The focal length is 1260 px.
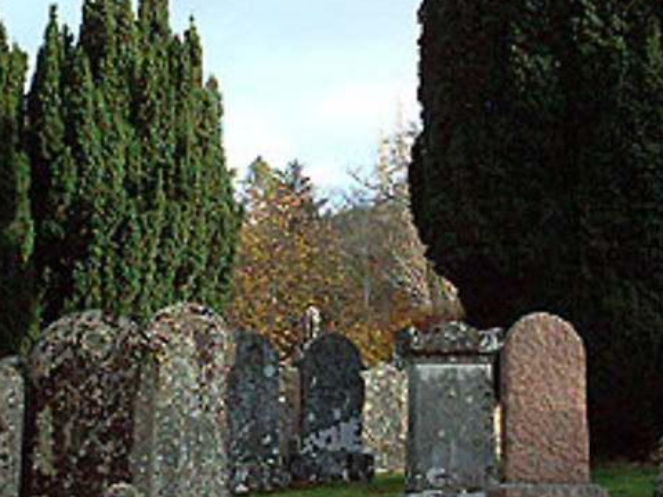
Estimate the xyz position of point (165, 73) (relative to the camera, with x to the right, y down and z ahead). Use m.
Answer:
(-2.44, -2.56, 18.25)

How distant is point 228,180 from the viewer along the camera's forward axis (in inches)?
758

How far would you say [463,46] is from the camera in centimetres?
1578

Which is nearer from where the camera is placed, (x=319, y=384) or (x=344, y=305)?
(x=319, y=384)

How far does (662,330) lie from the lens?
14.0 metres

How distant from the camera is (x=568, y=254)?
14.4 meters

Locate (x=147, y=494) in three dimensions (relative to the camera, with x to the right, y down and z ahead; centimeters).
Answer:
(-100, 134, 690)

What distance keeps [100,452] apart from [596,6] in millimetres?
9727

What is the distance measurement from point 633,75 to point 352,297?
28527 mm

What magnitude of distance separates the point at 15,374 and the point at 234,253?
6.22 m

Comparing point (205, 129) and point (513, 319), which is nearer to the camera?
point (513, 319)

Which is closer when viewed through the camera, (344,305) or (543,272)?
(543,272)

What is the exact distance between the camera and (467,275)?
1544 cm

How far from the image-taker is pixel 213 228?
18.5 meters

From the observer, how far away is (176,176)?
58.6 ft

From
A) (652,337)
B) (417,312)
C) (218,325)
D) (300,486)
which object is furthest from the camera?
(417,312)

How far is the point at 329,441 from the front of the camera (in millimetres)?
16910

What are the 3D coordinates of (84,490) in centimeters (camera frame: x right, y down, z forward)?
(-130, 127, 666)

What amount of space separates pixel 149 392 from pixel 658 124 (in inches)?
341

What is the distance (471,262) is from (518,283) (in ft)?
2.10

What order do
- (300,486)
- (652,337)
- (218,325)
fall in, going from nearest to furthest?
1. (218,325)
2. (652,337)
3. (300,486)

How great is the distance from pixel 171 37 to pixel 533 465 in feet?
36.4

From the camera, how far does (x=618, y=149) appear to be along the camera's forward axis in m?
14.2
